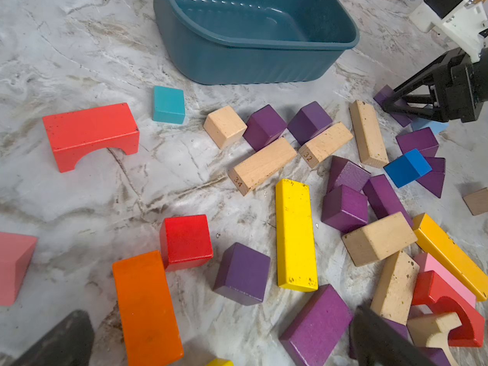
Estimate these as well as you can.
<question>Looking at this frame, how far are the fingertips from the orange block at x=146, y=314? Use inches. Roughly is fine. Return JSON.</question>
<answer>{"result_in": 3}</answer>
